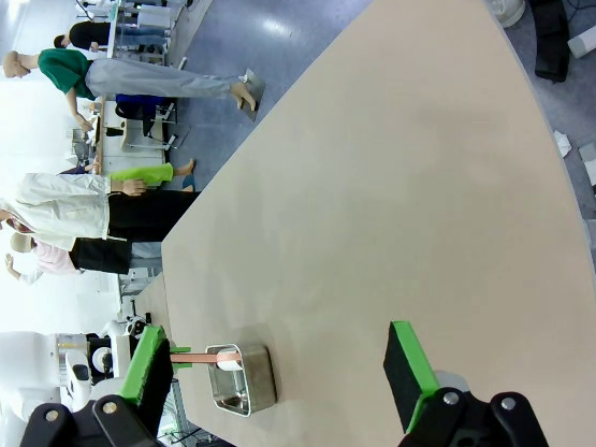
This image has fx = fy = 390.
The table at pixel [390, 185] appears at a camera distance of 0.41 metres.
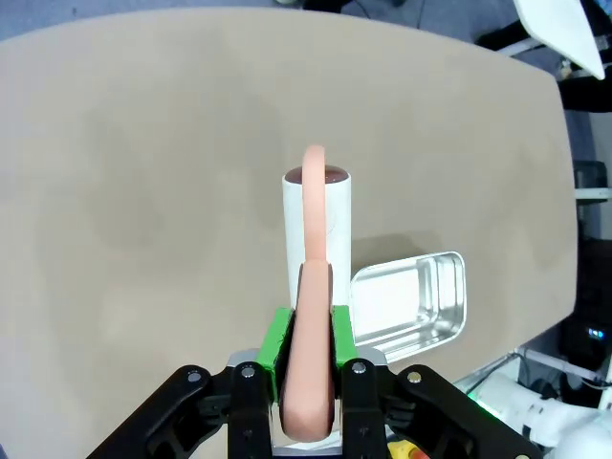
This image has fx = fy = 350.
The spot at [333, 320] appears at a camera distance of 0.15 metres.
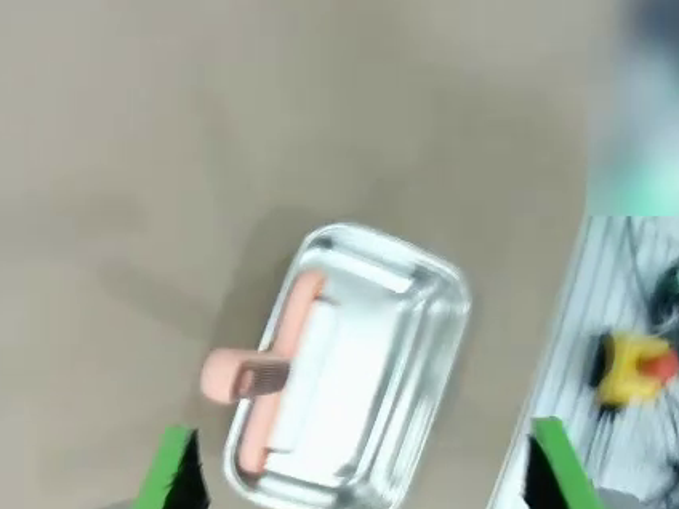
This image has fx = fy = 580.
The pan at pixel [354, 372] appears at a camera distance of 0.43 metres.
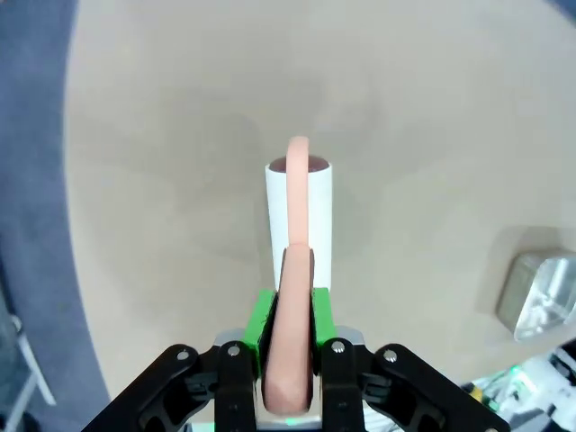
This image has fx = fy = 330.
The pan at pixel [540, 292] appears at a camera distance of 0.41 metres.
